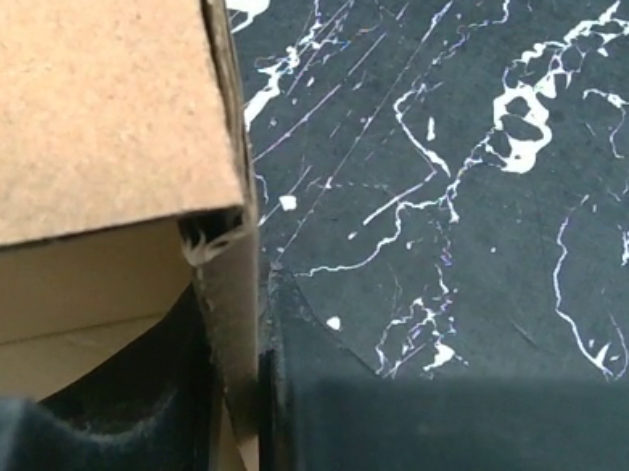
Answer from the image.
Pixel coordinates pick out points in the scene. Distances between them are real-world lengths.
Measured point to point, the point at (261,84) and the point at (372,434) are 258mm apart.
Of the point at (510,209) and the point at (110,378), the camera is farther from the point at (510,209).
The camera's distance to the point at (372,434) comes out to 33mm.
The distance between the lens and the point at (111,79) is 56mm.
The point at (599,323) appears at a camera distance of 241mm.
